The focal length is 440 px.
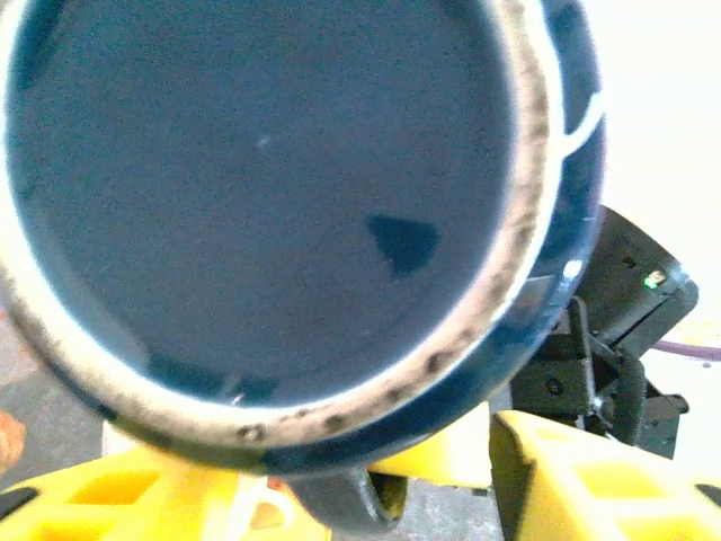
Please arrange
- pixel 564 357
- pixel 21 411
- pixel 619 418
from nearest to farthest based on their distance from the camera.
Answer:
1. pixel 564 357
2. pixel 619 418
3. pixel 21 411

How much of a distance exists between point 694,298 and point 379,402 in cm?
23.8

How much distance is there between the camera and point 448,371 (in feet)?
0.204

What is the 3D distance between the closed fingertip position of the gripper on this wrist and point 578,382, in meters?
0.100

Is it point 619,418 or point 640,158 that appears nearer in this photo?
point 619,418

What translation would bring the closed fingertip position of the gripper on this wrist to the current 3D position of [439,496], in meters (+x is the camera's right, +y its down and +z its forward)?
(0.114, 0.270, 0.503)

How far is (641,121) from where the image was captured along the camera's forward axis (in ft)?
1.877

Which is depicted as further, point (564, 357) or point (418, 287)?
point (564, 357)

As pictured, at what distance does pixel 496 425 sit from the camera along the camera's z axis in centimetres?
8.8

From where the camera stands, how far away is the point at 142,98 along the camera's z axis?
0.067m

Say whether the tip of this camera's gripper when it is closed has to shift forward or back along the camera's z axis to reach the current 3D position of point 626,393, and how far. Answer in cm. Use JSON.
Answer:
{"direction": "forward", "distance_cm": 14.4}

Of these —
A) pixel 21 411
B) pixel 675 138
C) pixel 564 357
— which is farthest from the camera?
pixel 675 138

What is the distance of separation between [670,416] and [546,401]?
0.439ft

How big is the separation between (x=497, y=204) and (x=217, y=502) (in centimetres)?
7.3

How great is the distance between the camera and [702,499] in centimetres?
5.7

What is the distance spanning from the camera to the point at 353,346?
6.4cm

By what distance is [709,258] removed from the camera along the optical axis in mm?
610

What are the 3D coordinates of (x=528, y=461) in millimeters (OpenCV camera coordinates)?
(29, 31, 73)

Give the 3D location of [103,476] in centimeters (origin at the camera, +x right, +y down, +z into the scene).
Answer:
(-4.1, 3.3, 7.1)

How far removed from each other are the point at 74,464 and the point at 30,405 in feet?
0.377

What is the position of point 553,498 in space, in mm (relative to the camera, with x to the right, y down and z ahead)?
(29, 33, 64)

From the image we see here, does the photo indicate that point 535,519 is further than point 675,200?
No

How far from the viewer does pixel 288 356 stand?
0.065 metres

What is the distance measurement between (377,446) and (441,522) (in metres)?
0.588

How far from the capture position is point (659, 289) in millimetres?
215

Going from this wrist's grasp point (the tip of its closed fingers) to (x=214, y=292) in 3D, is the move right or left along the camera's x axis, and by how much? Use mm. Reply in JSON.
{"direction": "left", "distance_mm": 22}

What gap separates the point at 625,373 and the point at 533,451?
0.203 metres
